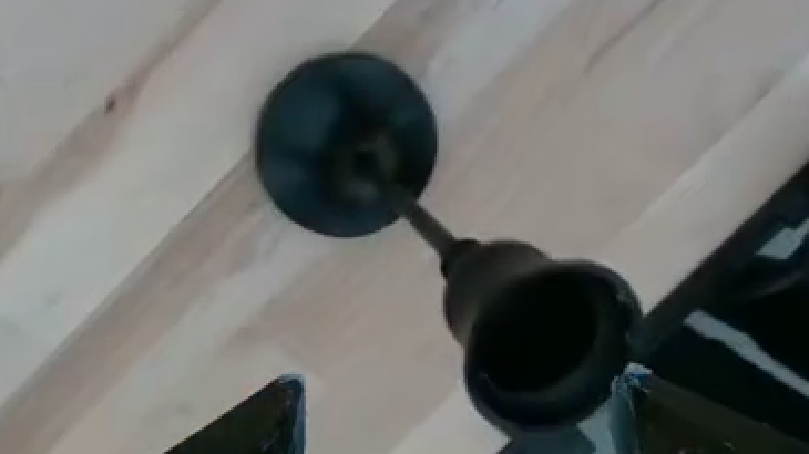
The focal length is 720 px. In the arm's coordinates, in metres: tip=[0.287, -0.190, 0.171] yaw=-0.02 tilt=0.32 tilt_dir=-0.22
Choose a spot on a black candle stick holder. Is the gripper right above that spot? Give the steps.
Black candle stick holder: pixel (541, 311)
Where the gripper would land: (273, 150)
Offset right in the picture ≈ 0.023 m
Offset up in the picture ≈ 0.004 m
Picture right, in the arm's axes = (cos(yaw), sin(yaw)) = (cos(-0.02), sin(-0.02)) = (1.000, -0.020)
Picture up, in the arm's axes = (-sin(yaw), cos(yaw)) = (0.020, 1.000)
Move = offset right × picture right + offset up × picture up = 0.023 × (1.000, -0.020) + 0.004 × (0.020, 1.000) = (0.023, 0.004) m
Target = tip + move = (0.287, -0.190) + (0.023, 0.004) = (0.310, -0.186) m
Distance to move = √(0.023² + 0.004²) = 0.023 m
Lined up (within 0.02 m)? 0.023 ≥ 0.02, so no
